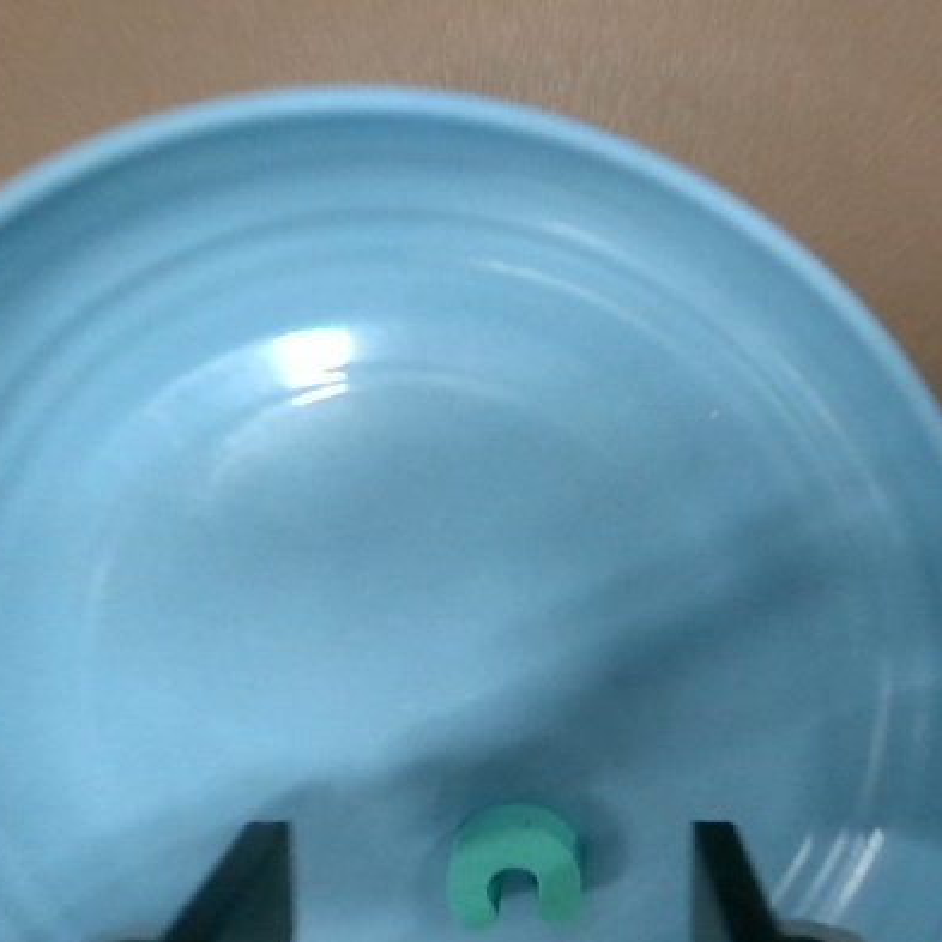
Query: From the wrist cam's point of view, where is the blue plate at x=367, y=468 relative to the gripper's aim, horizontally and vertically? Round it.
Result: Left by 0.02 m; up by 0.07 m.
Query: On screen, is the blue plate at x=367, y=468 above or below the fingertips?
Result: Above.
